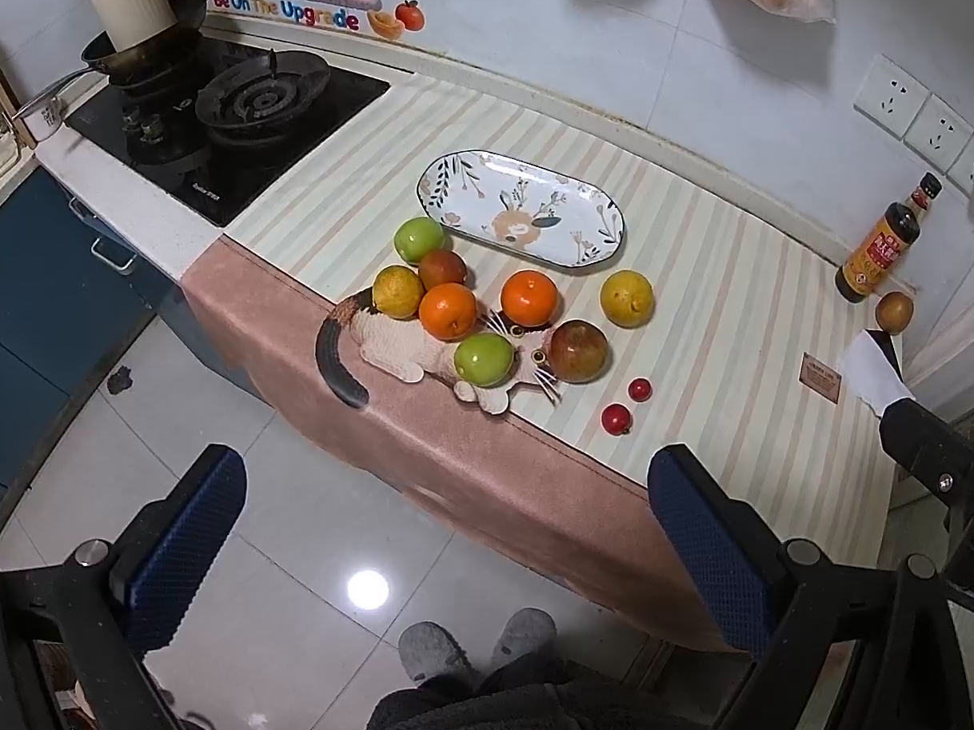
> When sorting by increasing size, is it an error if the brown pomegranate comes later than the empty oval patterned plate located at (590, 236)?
Yes
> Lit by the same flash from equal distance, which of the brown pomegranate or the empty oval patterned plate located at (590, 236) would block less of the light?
The brown pomegranate
